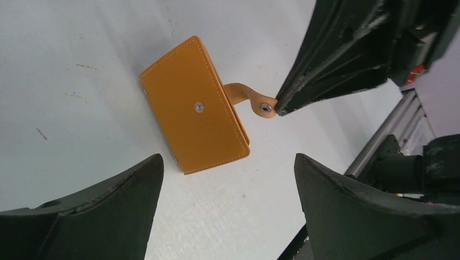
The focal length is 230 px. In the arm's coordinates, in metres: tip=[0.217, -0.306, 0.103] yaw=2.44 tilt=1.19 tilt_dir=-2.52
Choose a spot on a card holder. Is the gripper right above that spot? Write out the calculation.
Card holder: at (192, 101)
Where the gripper would land: (182, 168)
Offset right in the picture ≈ -0.008 m, after correcting for the viewing angle (in raw pixels, the point is right of the landing spot)
Offset up in the picture ≈ 0.052 m
Picture right, in the arm's axes = (cos(yaw), sin(yaw)) = (cos(2.44), sin(2.44)) = (-0.764, 0.645)
Picture up, in the arm's axes = (-sin(yaw), cos(yaw)) = (-0.645, -0.764)
Move = offset right * picture right + offset up * picture up = -0.008 * (-0.764, 0.645) + 0.052 * (-0.645, -0.764) = (-0.027, -0.045) m
Goal = tip + move = (0.217, -0.306) + (-0.027, -0.045) = (0.190, -0.351) m
Distance to move = sqrt((-0.027)^2 + (-0.045)^2) = 0.052 m
Lined up (within 0.02 m)? 0.052 >= 0.02, so no
